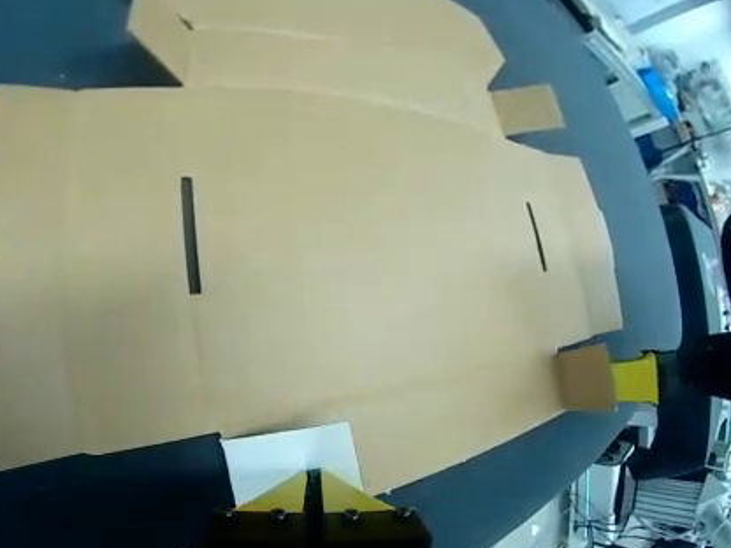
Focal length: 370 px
Depth comparison between the point at (72, 541) and the point at (262, 146): which is farther? Answer: the point at (262, 146)
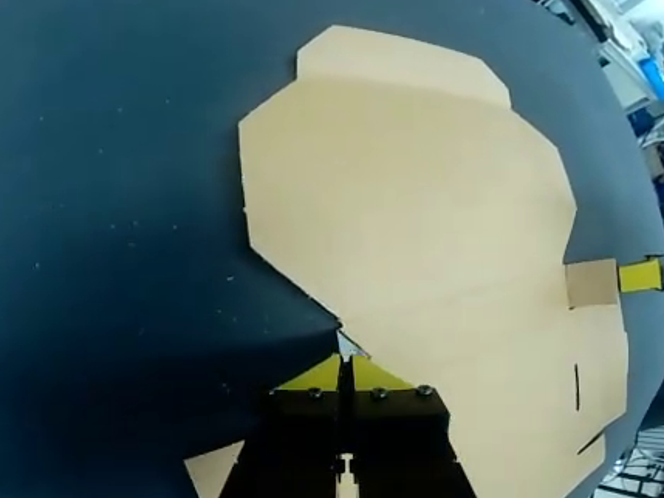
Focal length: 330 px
Depth comparison between the point at (431, 215) and the point at (409, 34): which is farther? Answer: the point at (409, 34)
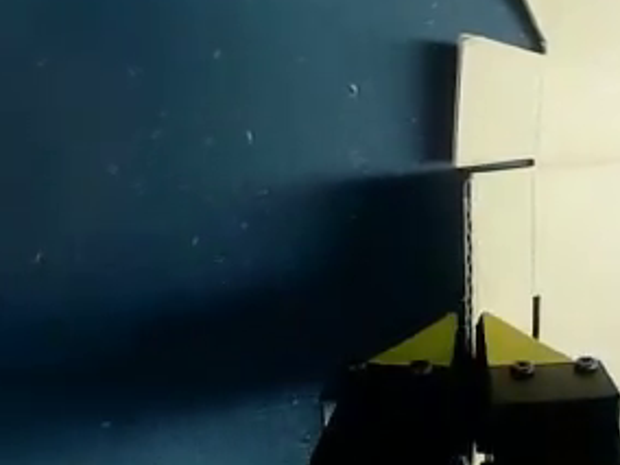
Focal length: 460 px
Depth comparison between the point at (559, 254) and the point at (579, 402): which is farther? Answer: the point at (559, 254)
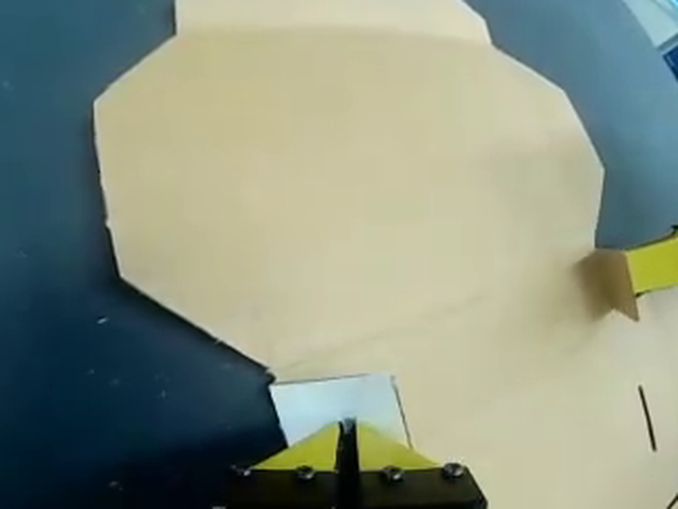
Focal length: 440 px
Depth comparison between the point at (631, 253) and the point at (23, 401): which is farther? Answer: the point at (631, 253)
